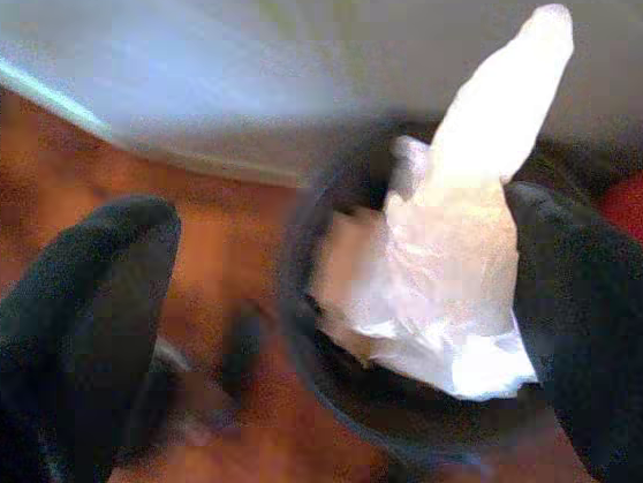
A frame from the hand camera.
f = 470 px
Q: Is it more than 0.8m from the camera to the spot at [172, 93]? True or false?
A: False.
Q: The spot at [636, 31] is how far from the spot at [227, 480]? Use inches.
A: The distance is about 27in.
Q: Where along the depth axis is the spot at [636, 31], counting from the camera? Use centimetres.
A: 22cm from the camera.
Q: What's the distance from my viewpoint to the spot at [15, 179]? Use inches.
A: 34in or so.
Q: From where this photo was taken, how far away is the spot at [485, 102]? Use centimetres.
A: I'd estimate 10cm.
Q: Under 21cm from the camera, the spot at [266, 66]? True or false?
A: False.
